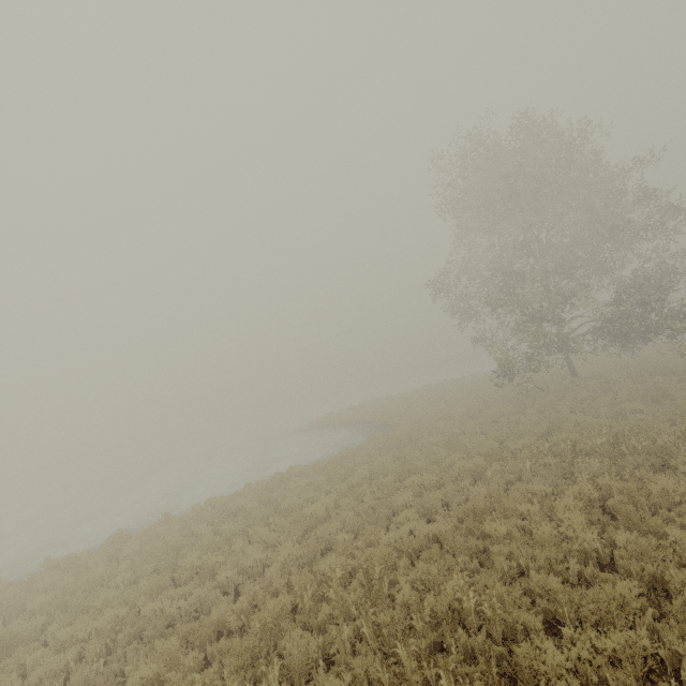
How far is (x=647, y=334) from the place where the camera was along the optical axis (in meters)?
18.3

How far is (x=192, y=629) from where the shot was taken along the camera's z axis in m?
7.44

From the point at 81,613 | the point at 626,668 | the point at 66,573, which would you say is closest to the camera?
the point at 626,668

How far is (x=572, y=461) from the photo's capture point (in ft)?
32.6

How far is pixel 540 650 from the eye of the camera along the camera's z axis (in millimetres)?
5004

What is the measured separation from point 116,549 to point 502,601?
1396 centimetres

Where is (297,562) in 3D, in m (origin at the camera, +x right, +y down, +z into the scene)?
(-1.19, 5.72, 8.95)

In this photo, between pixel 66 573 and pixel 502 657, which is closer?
pixel 502 657

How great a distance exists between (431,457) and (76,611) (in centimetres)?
1221

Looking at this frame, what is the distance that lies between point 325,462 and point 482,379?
886 inches

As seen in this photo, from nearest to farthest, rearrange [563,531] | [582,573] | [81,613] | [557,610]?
[557,610], [582,573], [563,531], [81,613]

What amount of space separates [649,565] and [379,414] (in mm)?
24183

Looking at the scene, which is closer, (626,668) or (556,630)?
(626,668)

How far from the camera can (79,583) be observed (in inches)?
399

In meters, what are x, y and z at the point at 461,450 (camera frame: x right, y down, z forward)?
(4.78, 4.35, 13.84)

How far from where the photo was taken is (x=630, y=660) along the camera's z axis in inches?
171

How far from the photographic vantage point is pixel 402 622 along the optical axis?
6066 millimetres

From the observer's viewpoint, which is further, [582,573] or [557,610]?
[582,573]

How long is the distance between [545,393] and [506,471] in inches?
484

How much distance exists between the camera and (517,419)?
17.0 meters

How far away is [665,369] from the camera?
63.6 feet
